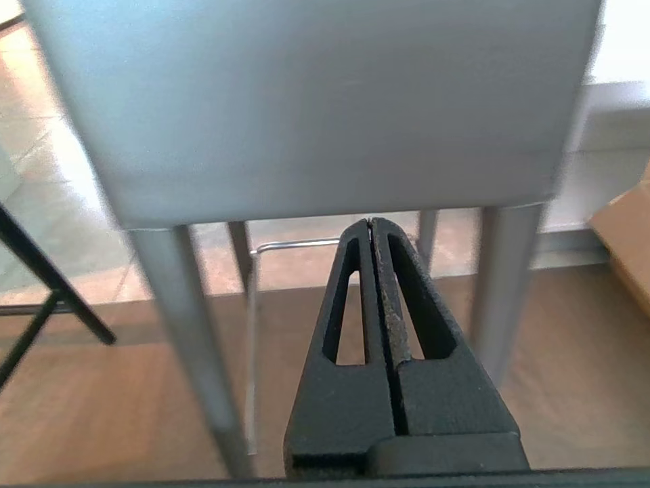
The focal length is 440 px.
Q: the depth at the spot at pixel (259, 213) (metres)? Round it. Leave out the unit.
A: 0.36
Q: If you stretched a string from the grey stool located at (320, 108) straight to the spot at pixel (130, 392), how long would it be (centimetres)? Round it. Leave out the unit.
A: 77
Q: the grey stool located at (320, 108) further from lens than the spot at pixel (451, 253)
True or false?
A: False.
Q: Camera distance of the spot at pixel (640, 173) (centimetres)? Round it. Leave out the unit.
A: 111
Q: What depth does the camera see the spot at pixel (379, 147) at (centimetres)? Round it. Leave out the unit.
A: 33
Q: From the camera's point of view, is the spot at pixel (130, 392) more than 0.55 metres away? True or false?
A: True.
